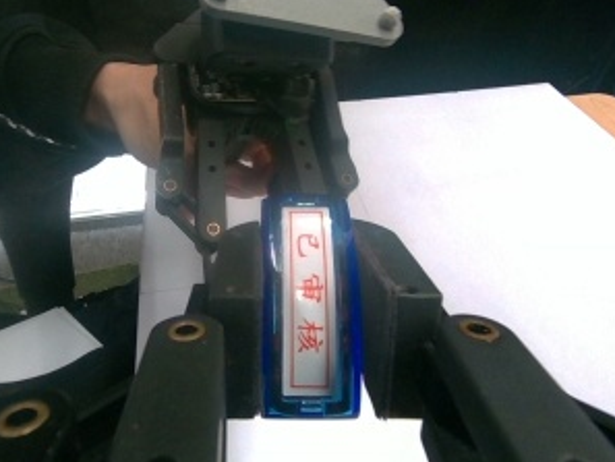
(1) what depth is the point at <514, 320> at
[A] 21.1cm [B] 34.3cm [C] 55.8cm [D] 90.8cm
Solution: [B] 34.3cm
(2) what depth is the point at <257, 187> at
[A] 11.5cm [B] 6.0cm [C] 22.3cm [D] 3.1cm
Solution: [C] 22.3cm
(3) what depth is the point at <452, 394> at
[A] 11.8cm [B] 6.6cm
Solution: [B] 6.6cm
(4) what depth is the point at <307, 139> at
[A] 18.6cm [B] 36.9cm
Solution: [A] 18.6cm
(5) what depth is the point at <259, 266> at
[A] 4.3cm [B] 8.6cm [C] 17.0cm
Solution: [B] 8.6cm
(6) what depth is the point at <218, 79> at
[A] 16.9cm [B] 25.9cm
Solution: [A] 16.9cm
